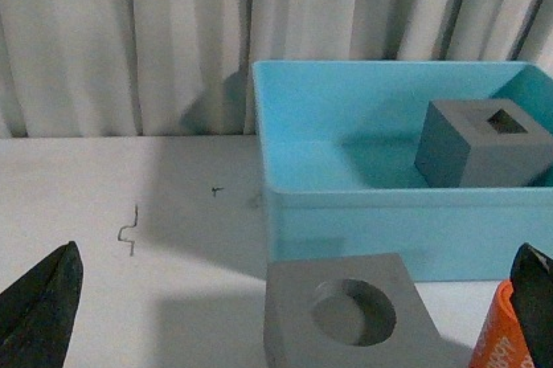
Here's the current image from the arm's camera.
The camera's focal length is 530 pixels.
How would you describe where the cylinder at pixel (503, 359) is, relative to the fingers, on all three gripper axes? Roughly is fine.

About 0.15 meters right, 0.21 meters down and 0.13 meters forward.

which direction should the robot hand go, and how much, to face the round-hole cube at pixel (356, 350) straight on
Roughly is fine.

The move is 0.06 meters right and 0.17 meters down.

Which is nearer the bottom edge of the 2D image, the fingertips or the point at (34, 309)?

The point at (34, 309) is closer to the bottom edge than the fingertips.

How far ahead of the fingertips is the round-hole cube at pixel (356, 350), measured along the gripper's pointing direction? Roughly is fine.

I'd say 0.11 meters.

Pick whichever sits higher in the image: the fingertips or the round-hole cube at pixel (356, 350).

The fingertips are higher in the image.

